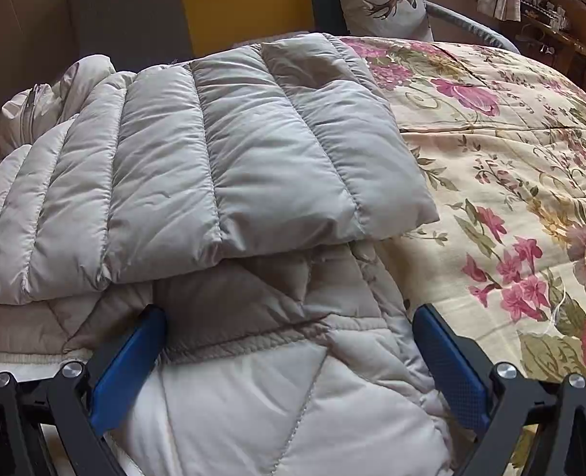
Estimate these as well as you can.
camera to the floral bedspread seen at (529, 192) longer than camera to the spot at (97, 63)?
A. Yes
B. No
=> B
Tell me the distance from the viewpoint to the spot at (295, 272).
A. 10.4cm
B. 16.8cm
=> A
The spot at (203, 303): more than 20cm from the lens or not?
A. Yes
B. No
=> B
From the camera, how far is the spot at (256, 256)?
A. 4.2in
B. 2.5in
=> A
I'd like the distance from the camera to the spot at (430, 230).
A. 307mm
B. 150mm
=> B
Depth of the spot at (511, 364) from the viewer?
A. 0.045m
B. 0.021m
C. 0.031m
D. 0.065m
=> D
